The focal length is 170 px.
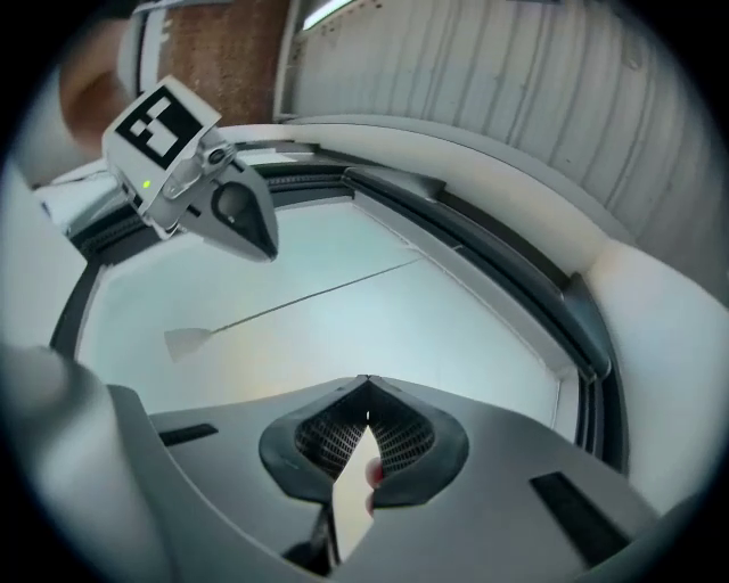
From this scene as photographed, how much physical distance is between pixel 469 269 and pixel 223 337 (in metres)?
0.437

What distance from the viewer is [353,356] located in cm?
20.5

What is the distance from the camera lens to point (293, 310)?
9.06 inches

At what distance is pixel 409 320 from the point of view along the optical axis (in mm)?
265

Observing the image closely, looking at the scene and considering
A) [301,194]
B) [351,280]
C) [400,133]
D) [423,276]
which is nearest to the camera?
[351,280]

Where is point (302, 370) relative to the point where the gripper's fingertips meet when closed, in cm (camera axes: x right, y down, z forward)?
(-6.8, 3.7, 7.2)

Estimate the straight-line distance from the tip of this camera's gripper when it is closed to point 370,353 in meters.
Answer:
0.110

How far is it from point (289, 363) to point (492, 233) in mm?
1031

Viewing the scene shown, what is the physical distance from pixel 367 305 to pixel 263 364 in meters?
0.164

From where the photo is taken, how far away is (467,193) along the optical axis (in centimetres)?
84.3

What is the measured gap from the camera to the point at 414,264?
1.228 ft

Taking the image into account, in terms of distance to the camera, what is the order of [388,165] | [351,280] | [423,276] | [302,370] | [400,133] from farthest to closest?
[388,165], [400,133], [423,276], [351,280], [302,370]

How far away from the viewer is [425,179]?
0.775 meters

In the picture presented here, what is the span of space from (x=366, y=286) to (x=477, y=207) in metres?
0.956

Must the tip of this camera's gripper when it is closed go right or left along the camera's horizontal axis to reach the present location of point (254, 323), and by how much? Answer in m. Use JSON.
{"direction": "left", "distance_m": 0.143}

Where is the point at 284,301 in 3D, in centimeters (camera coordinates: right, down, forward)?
(-12.3, 1.4, 23.6)

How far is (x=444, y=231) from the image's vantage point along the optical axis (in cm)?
32.4

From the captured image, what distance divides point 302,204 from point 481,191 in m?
0.938

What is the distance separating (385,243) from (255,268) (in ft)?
0.951

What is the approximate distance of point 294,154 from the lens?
1453 millimetres

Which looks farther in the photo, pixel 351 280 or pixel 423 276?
pixel 423 276

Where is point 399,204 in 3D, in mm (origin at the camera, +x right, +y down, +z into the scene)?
(74, -210, 385)

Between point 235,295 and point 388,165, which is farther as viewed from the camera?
point 388,165

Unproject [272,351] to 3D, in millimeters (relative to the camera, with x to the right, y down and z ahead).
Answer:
(-115, 71, 184)

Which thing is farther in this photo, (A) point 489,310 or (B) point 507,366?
(A) point 489,310

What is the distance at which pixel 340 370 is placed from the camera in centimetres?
19.0

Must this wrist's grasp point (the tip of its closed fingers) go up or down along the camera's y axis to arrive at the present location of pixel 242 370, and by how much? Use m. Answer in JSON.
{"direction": "down", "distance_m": 0.036}
